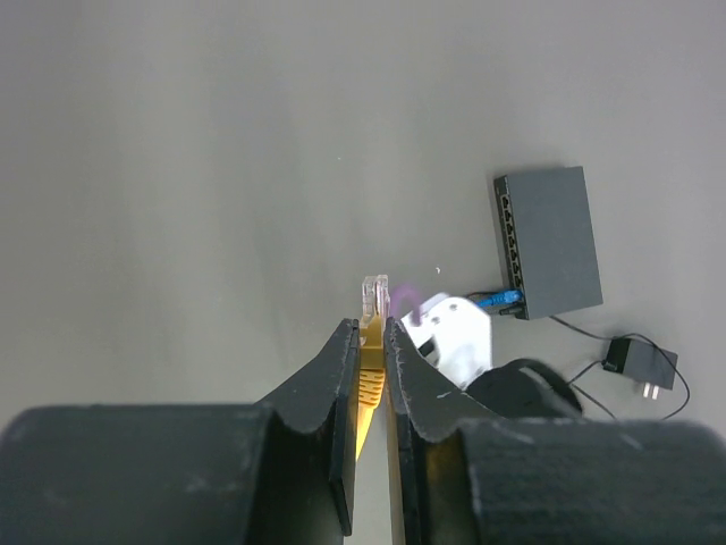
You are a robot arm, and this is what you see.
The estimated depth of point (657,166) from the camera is 55.3 centimetres.
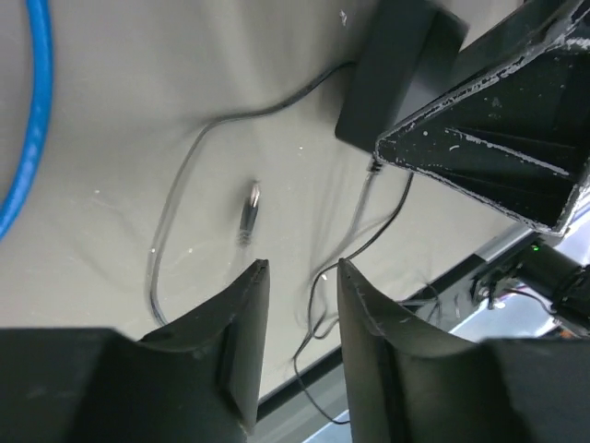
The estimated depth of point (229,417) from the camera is 7.8 centimetres.
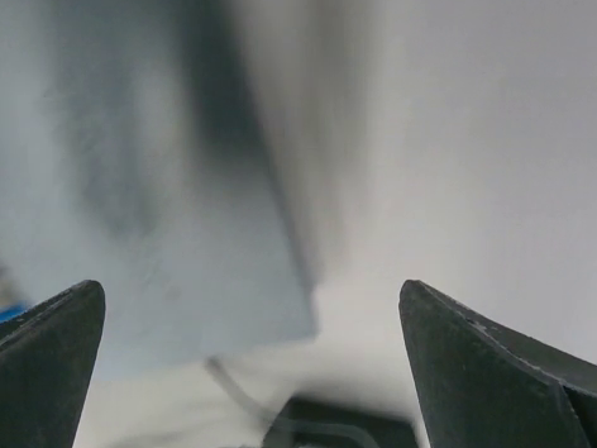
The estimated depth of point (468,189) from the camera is 18.9 centimetres.
